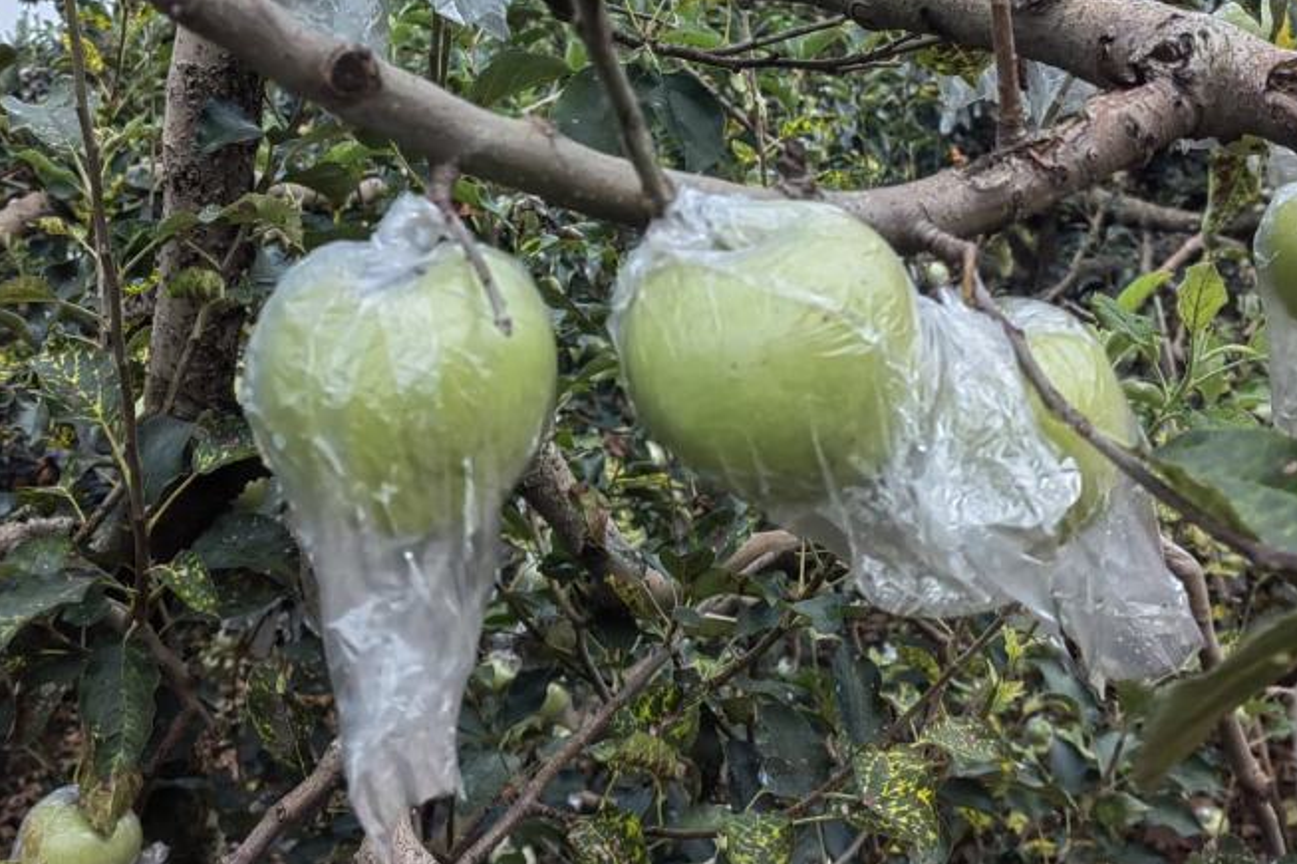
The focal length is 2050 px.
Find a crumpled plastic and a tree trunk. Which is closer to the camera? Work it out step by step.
Crumpled plastic: at (382, 557), depth ~ 50.3 cm
Tree trunk: at (201, 249), depth ~ 88.7 cm
Compare the depths: 50.3 < 88.7
Closer to the camera: crumpled plastic
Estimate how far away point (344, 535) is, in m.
0.503
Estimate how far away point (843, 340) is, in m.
0.498
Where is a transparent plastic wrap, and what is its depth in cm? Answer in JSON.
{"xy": [400, 471], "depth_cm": 49.1}
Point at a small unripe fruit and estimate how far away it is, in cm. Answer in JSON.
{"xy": [402, 388], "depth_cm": 48.3}
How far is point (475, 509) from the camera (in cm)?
50.6
